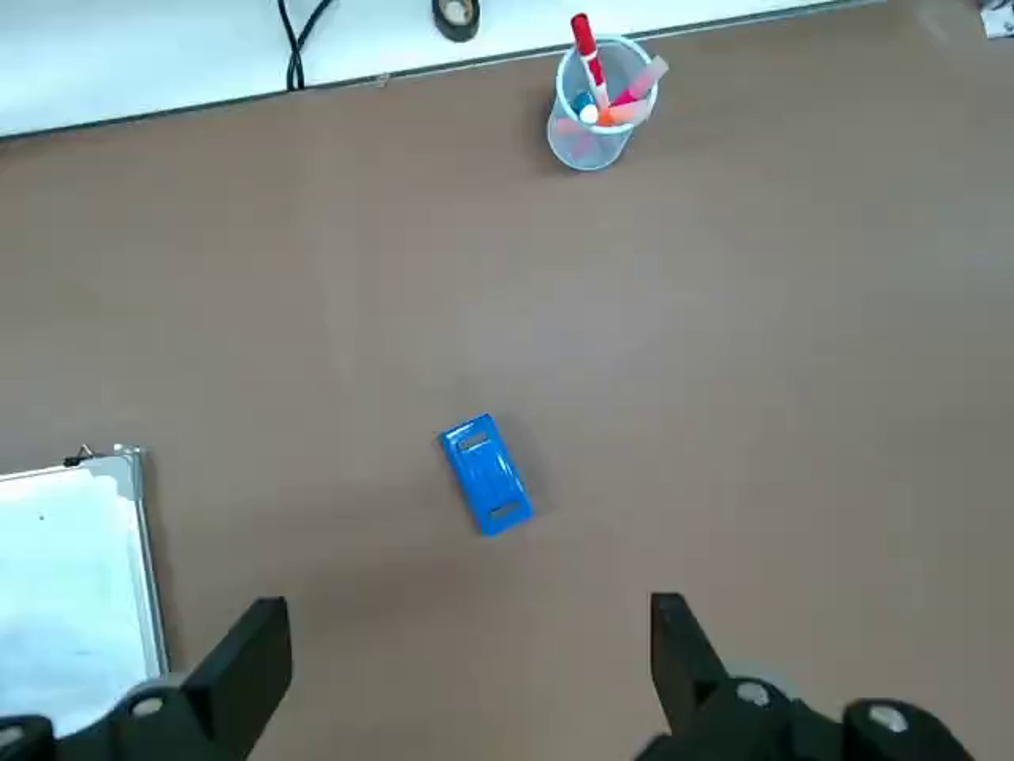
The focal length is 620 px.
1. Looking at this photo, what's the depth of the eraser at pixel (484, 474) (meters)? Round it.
0.58 meters.
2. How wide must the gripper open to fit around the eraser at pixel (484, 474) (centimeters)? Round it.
5 centimeters.
